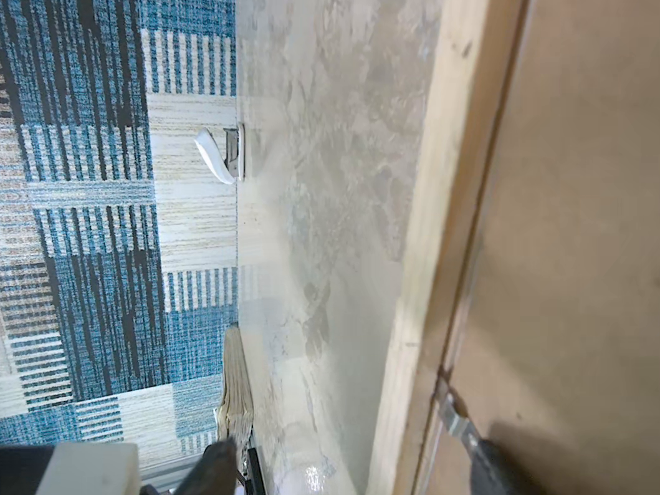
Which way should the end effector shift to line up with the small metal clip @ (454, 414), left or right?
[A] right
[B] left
A
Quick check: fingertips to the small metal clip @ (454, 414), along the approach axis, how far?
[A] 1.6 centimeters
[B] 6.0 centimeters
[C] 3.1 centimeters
A
